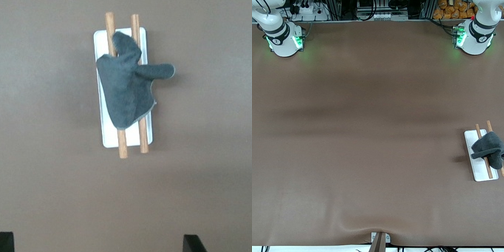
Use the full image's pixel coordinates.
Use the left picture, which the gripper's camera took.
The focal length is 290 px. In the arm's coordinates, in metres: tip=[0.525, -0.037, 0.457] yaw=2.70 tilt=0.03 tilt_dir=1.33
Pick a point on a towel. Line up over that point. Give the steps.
Towel: at (129, 87)
Where the gripper would land: (112, 147)
Gap right in the image: about 0.032 m
Gap up in the image: about 0.112 m
Image right, in the arm's axes = (cos(yaw), sin(yaw)) = (cos(2.70), sin(2.70)) = (-0.904, 0.427)
Image up, in the arm's axes = (-sin(yaw), cos(yaw)) = (-0.427, -0.904)
Move = gap right * image right + gap up * image up = 0.032 * (-0.904, 0.427) + 0.112 * (-0.427, -0.904) = (-0.077, -0.088) m
Target = tip + move = (0.525, -0.037) + (-0.077, -0.088) = (0.448, -0.125) m
Distance to move = sqrt((-0.077)^2 + (-0.088)^2) = 0.117 m
Lined up before the move (within 0.02 m)? 0.117 >= 0.02, so no
